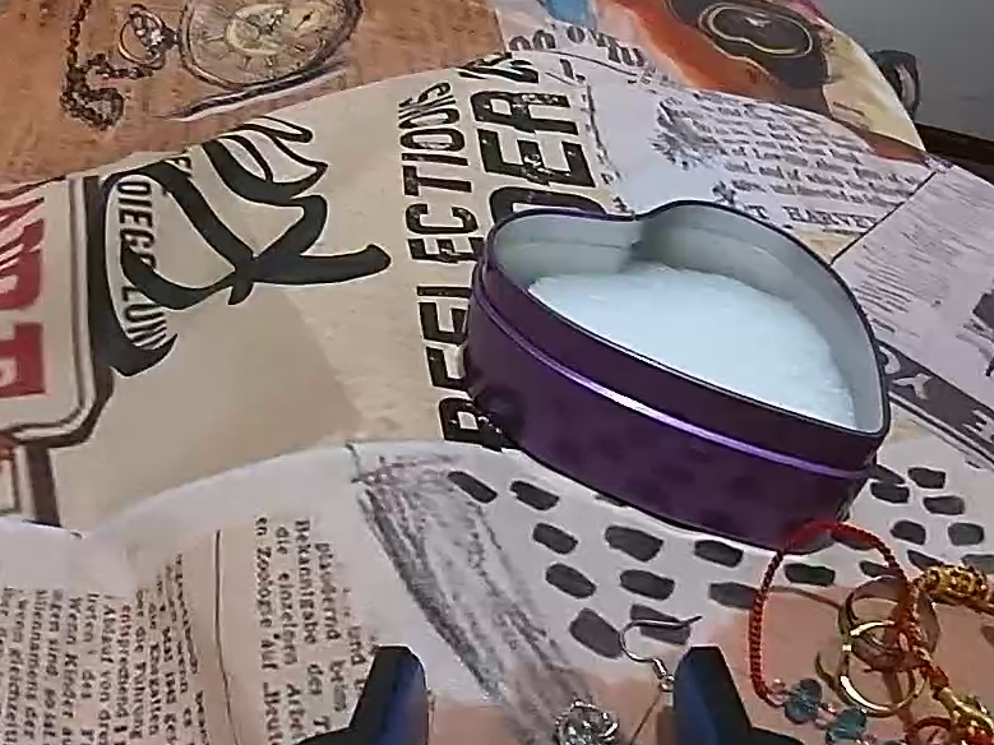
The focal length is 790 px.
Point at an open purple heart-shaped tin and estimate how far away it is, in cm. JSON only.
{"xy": [652, 430], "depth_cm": 15.8}
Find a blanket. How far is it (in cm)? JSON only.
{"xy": [167, 417], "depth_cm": 17.9}
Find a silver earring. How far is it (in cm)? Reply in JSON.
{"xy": [588, 736], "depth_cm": 13.0}
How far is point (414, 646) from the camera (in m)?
0.14
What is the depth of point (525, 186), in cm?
26.3
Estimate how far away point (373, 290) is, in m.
0.21
